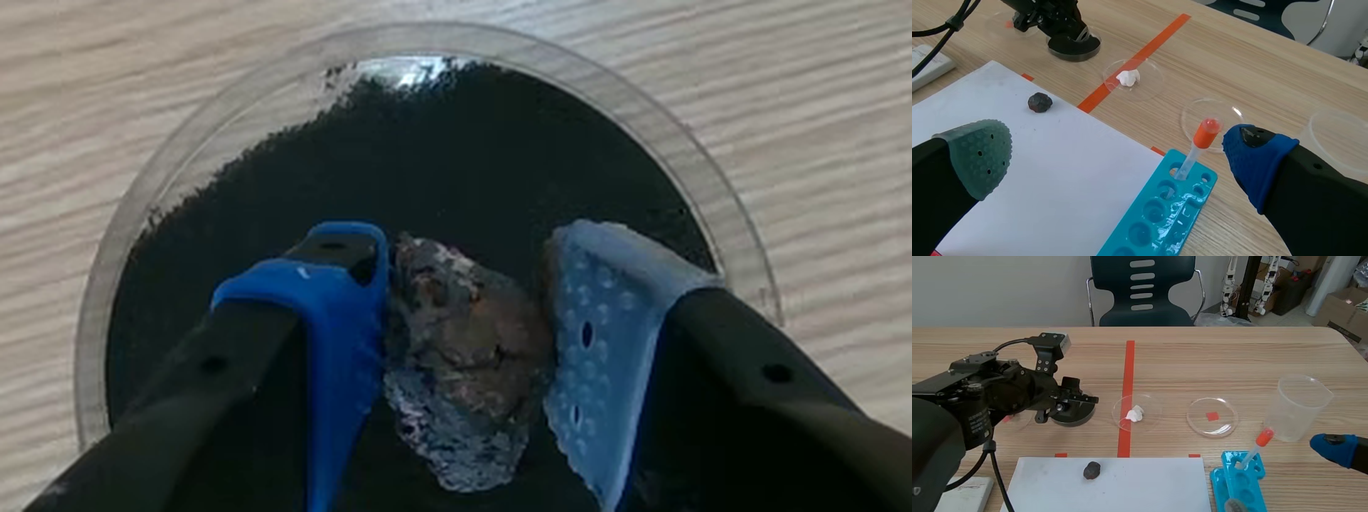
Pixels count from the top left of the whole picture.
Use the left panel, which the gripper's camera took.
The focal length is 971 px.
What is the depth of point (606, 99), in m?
0.140
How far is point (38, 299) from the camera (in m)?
0.132
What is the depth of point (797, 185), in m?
0.141
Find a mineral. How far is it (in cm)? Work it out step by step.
Position in the image: (468, 373)
Edge pixels: (387, 359), (545, 373)
Apparent span = sqrt((545 - 387)^2 + (373 - 359)^2) = 159 px
True span: about 2.3 cm
Distance = focal length * true span / apparent span = 971 * 2.3 / 159 = 14.0 cm
